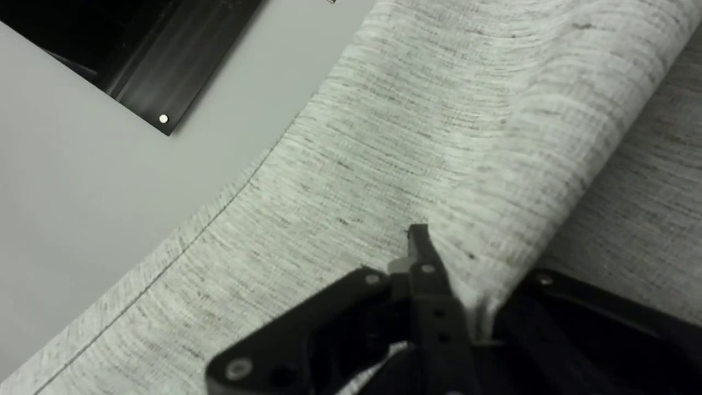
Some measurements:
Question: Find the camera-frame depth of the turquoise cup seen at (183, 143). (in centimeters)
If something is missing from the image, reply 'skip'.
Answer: skip

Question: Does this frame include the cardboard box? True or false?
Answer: false

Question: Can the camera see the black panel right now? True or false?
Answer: true

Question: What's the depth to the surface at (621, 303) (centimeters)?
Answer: approximately 10.8 cm

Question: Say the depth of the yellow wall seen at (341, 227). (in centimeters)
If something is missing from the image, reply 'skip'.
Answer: skip

